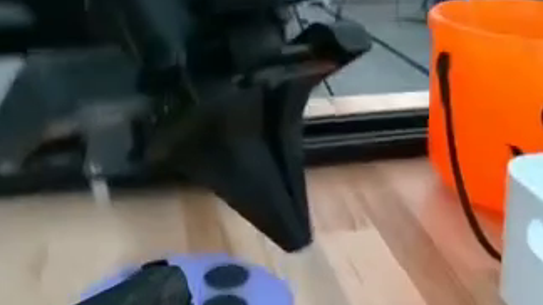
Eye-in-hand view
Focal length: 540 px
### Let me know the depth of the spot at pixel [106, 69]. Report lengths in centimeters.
19.0cm.

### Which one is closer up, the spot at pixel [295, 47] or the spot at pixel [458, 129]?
The spot at pixel [295, 47].

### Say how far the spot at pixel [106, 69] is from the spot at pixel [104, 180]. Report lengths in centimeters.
25.5cm.

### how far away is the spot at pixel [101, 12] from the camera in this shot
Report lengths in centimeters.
24.8cm.

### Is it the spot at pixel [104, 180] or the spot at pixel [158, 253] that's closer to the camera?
The spot at pixel [158, 253].

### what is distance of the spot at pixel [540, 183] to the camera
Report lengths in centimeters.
30.1cm.

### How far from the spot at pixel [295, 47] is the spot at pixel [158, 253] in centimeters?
17.3cm.

